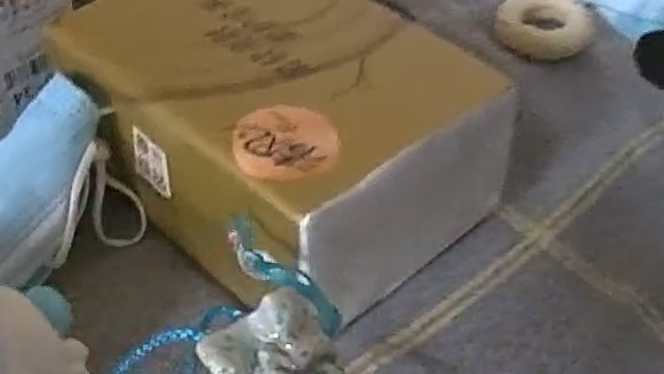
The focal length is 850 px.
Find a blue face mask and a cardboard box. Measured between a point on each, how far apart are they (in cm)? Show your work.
Blue face mask: pixel (1, 222), depth ≈ 24.8 cm
Cardboard box: pixel (262, 93), depth ≈ 24.4 cm
Offset across the image ≈ 8.9 cm
Depth offset = 24.8 − 24.4 = 0.4 cm
Total distance = √(offset across the image² + depth offset²) = √(8.9² + 0.4²) = 8.9 cm
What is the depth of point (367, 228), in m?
0.238
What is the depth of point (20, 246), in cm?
25.0
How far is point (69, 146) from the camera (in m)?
0.252
